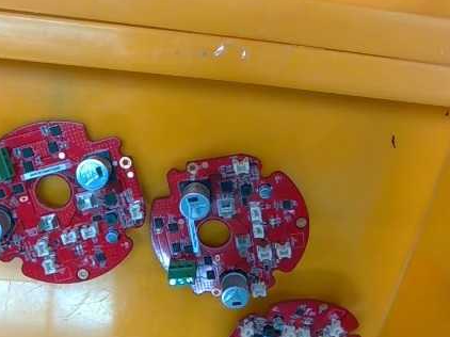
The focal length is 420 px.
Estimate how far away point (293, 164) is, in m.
0.239
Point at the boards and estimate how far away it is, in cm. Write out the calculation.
Pixel: (226, 222)
Opposite edges: (155, 199), (302, 255)
Size in pixels = sqrt((302 - 155)**2 + (255 - 199)**2) = 157 px
Physical size ~ 9.2 cm
Depth = focal length * physical size / size in pixels = 420 * 9.2 / 157 = 24.6 cm
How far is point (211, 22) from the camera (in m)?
0.147
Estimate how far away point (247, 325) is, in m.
0.269
